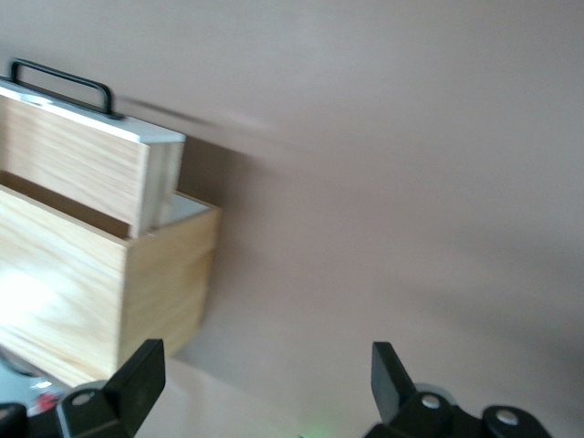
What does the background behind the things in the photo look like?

It is a plain, greyish surface with soft shadows on it.

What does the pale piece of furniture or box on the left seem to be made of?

It seems to be made of light-coloured wood.

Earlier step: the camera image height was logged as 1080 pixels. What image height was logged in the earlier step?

The logged image height was 1080 pixels.

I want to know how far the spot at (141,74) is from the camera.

568 mm

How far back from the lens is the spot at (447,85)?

422 mm

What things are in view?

Wooden box-like pieces, a black handle, black gripper fingers, a small red thing

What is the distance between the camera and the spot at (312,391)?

607 mm

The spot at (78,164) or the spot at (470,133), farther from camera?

the spot at (78,164)

